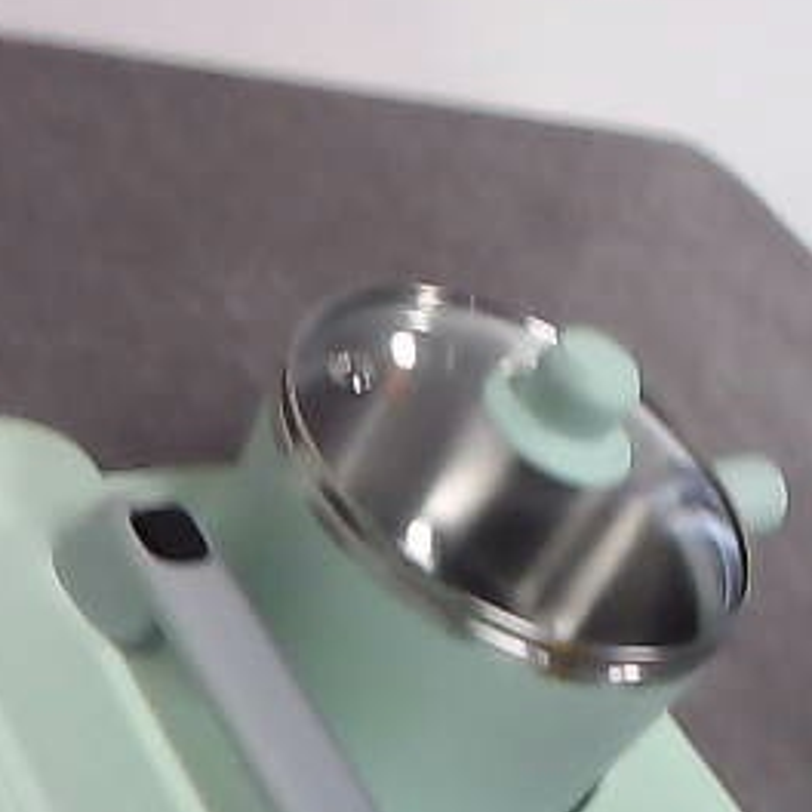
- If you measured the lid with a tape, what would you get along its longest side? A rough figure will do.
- Roughly 151 mm
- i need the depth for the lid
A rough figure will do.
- Roughly 382 mm
